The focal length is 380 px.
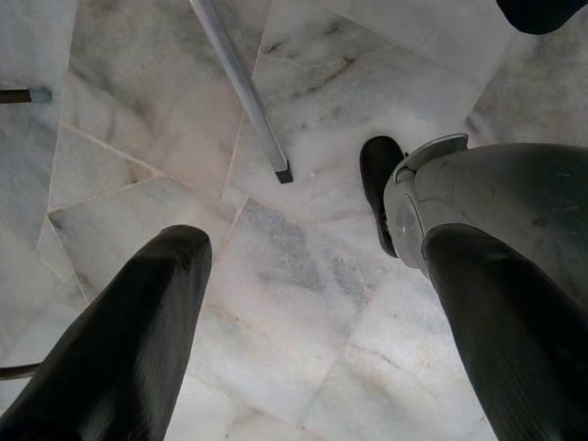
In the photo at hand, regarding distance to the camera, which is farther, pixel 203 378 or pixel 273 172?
pixel 203 378

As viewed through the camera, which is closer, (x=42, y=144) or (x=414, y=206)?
(x=414, y=206)

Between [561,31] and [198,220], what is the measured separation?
61.1 cm

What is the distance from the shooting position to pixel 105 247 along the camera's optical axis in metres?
0.655

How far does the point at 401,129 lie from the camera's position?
1.867 ft

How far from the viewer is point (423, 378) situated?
638mm

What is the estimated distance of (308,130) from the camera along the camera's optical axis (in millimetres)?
582

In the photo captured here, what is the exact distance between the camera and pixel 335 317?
2.076ft

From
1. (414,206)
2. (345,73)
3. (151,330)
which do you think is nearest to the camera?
(151,330)

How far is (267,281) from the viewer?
634 millimetres

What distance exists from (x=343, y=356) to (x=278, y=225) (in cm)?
25.2

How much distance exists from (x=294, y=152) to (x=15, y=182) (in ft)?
1.647

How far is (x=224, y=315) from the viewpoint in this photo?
0.653 meters

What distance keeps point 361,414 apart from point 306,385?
0.365 feet

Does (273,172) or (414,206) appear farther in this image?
(273,172)

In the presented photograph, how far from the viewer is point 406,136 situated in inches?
22.45

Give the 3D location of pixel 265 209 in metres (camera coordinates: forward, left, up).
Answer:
(0.611, 0.055, 0.023)

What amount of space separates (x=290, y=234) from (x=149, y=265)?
542 mm

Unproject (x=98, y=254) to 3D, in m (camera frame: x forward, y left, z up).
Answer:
(0.659, 0.358, -0.056)

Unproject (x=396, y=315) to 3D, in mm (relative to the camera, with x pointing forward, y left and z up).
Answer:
(621, -161, -154)

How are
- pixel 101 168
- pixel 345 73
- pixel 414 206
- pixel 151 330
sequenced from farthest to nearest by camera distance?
1. pixel 101 168
2. pixel 345 73
3. pixel 414 206
4. pixel 151 330

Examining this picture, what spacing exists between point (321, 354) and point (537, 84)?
540mm

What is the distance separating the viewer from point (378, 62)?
0.556 m
